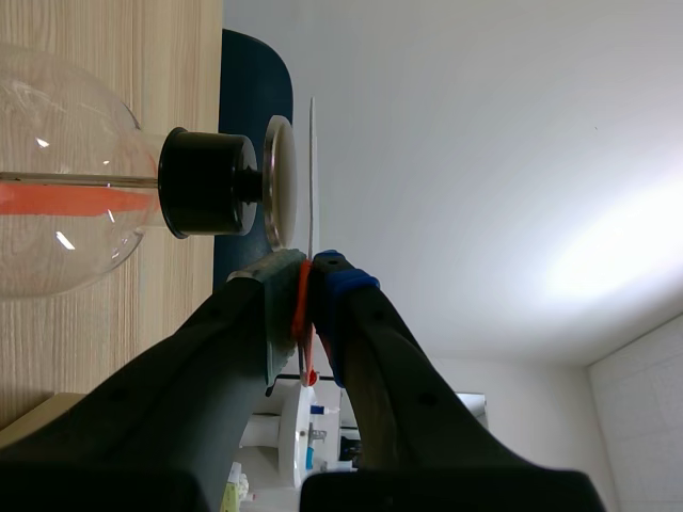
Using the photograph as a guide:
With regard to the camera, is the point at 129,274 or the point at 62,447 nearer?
the point at 62,447

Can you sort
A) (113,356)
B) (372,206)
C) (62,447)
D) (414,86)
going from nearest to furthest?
(62,447) → (113,356) → (414,86) → (372,206)

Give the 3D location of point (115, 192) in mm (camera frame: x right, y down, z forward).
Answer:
(-75, -20, 133)

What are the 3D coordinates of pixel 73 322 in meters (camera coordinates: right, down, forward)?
(-0.183, 0.046, 0.275)

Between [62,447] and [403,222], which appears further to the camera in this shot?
[403,222]

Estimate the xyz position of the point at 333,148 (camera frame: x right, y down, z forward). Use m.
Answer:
(-0.042, -0.306, 1.223)

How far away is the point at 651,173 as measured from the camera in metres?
1.203

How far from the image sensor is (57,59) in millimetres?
247

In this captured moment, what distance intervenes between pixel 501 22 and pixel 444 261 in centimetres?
94.4

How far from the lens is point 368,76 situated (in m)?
1.021

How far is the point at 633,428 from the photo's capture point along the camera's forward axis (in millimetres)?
2099

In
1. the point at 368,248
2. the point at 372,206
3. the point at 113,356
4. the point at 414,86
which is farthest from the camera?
the point at 368,248

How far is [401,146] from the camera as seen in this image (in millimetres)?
1199

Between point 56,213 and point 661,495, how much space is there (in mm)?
2615

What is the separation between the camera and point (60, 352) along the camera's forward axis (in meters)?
0.264

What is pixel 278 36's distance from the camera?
3.132ft

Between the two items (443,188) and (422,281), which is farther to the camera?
(422,281)

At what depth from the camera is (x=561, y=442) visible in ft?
7.604

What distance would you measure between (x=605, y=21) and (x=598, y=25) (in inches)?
0.56

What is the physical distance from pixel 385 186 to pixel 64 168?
1.239m

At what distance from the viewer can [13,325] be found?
227mm

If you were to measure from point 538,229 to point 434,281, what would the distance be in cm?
49.0

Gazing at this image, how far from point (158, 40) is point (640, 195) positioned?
4.643 feet
